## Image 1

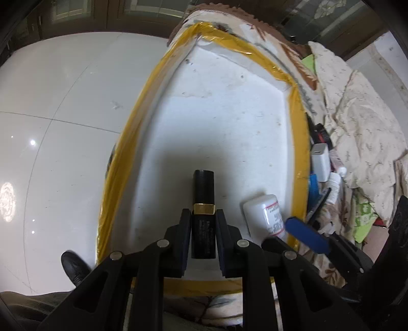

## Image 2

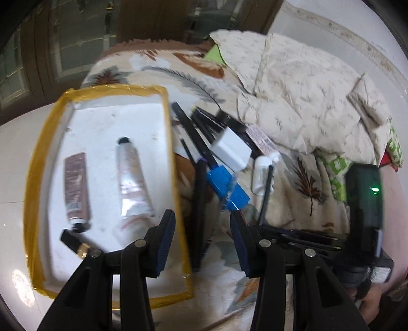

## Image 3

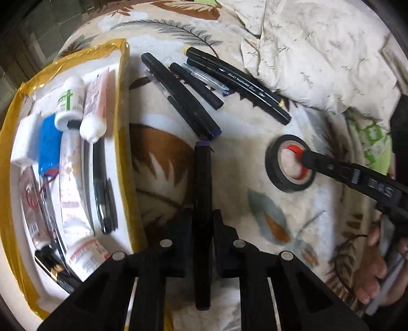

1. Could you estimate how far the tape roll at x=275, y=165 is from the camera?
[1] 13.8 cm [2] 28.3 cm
[1]
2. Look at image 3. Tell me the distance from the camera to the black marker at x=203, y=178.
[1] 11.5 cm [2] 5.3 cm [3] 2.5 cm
[1]
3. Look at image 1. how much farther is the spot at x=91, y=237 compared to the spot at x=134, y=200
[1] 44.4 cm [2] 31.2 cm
[2]
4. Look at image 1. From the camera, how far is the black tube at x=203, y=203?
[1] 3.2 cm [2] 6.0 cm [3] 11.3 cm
[3]
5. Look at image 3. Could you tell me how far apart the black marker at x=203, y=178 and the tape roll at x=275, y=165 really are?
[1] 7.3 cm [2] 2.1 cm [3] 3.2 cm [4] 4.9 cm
[1]
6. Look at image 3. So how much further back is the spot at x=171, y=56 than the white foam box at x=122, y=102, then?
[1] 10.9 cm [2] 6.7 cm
[2]
